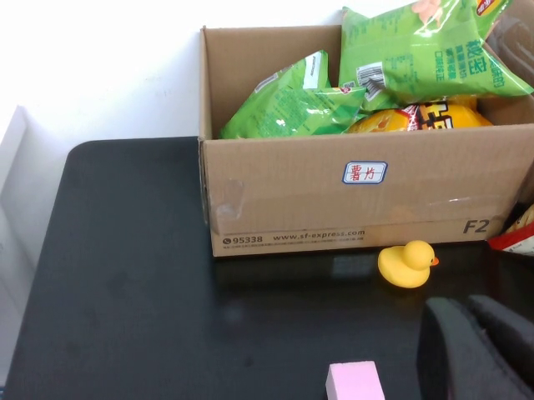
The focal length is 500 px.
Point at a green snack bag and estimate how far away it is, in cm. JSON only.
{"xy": [418, 53], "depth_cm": 47.0}
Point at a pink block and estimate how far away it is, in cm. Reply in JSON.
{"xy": [351, 381], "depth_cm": 39.6}
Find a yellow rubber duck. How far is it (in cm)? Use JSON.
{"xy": [405, 266], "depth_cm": 49.4}
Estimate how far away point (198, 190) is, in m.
0.59
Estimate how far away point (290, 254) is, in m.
0.52
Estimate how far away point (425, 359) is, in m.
0.11
